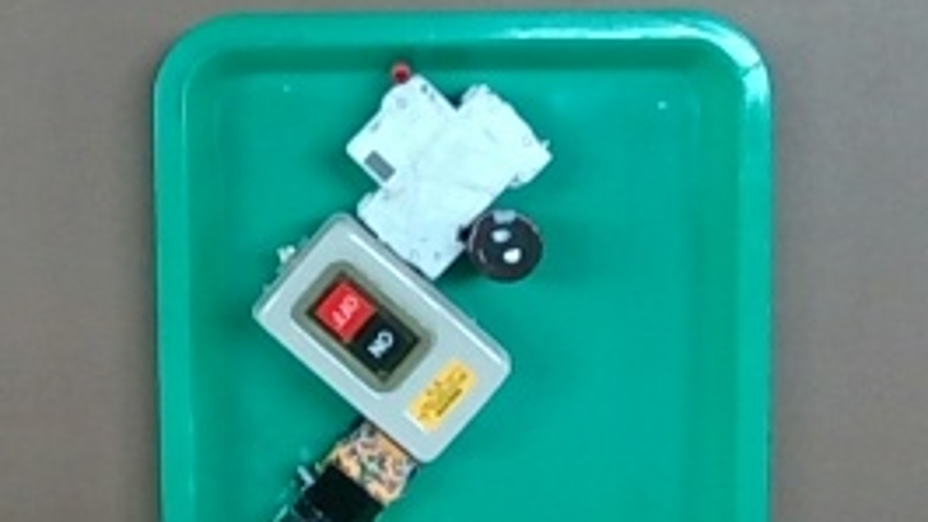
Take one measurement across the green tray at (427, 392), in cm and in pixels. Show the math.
Physical size ≈ 26.2 cm
Endpoints: (162, 392), (768, 392)
Size in the image = 768 - 162 = 606 px
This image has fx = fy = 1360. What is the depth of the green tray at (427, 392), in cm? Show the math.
Depth = focal length × physical size / size in the image = 1360 × 26.2 / 606 = 58.8 cm
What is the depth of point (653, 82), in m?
0.600
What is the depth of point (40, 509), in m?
0.612
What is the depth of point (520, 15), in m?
0.581
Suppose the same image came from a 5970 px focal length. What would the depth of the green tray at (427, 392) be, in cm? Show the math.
Depth = focal length × physical size / size in the image = 5970 × 26.2 / 606 = 258.1 cm
